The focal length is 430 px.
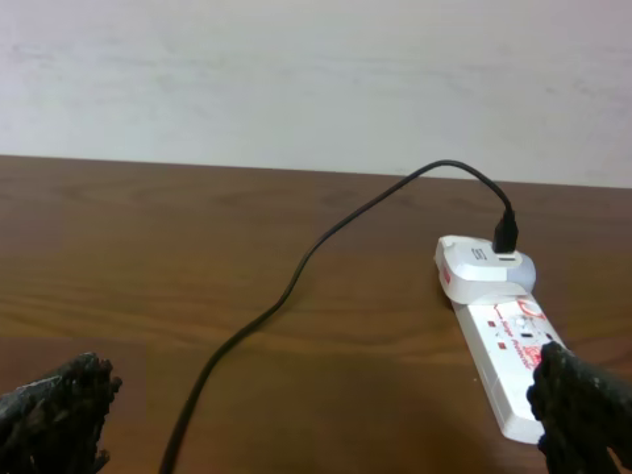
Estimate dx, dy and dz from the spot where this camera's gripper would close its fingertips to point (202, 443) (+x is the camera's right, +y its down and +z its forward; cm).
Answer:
(-6.8, 9.1, 16.3)

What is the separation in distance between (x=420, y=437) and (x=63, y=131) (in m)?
0.605

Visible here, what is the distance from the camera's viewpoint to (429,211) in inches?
20.67

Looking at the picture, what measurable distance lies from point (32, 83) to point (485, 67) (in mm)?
599

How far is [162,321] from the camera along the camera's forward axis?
0.345 meters

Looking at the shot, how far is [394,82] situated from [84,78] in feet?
1.344

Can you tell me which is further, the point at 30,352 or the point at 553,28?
the point at 553,28

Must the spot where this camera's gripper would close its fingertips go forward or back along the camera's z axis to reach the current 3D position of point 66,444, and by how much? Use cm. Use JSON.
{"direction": "back", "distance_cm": 1.8}

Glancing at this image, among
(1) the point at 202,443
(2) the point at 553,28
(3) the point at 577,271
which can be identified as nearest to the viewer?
(1) the point at 202,443

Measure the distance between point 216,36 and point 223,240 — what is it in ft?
0.883

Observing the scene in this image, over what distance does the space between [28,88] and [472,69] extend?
1.938 ft

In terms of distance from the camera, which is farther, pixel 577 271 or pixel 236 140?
pixel 236 140

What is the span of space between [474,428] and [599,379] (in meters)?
0.225

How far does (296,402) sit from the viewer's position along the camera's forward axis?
11.25 inches

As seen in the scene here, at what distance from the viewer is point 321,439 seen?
26.4 centimetres

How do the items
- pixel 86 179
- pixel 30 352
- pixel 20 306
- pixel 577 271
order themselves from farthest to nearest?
pixel 86 179
pixel 577 271
pixel 20 306
pixel 30 352

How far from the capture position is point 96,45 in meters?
0.540

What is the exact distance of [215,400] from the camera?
28.4 cm

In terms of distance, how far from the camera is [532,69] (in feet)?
1.777

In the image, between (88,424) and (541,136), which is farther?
(541,136)

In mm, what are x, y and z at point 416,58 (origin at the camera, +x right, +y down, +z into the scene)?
(127, -226, 540)

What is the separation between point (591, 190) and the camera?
23.59 inches

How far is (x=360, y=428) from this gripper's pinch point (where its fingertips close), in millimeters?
198

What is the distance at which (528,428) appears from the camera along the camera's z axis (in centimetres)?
26.2

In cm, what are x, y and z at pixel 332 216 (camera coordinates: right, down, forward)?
(1.9, -2.4, 50.4)

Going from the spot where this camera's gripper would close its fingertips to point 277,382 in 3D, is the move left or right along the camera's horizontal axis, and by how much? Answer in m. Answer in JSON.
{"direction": "left", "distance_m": 0.026}

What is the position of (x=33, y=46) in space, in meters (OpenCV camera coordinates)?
(-0.366, -0.246, 0.542)
